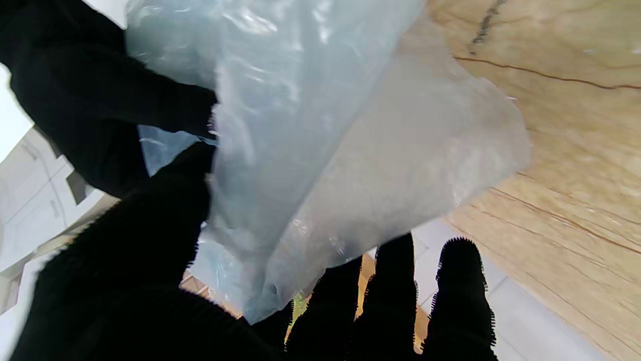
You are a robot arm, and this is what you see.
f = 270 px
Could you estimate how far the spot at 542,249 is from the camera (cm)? 25.9 centimetres
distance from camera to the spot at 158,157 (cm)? 14.7 centimetres
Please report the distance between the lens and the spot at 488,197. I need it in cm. 27.1 centimetres
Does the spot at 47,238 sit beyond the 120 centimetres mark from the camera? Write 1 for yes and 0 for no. 0
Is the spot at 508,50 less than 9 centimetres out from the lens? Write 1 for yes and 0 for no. 0
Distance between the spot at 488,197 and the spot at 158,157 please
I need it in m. 0.287 metres
